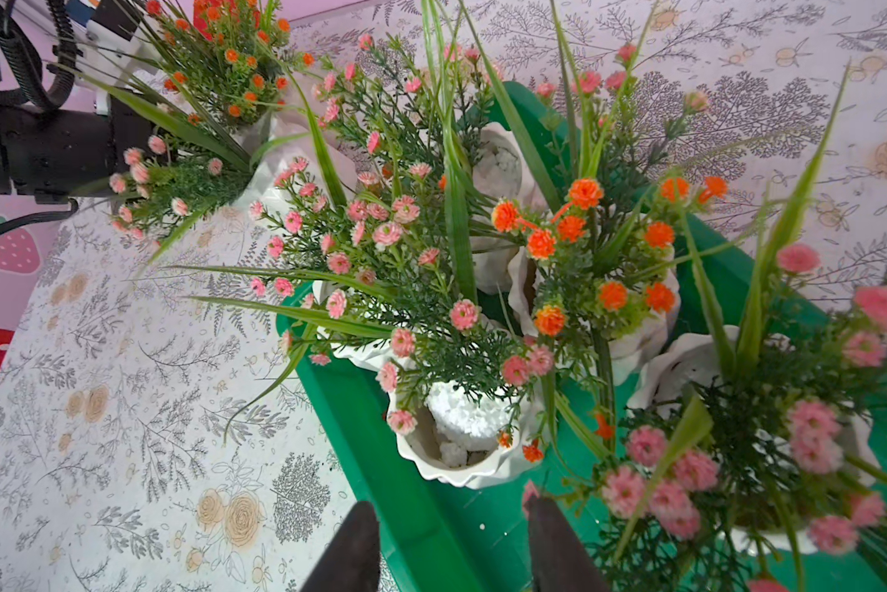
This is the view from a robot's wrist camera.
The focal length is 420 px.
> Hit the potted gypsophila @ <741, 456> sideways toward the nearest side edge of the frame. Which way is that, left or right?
right
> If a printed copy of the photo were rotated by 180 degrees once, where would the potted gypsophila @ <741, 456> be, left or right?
left
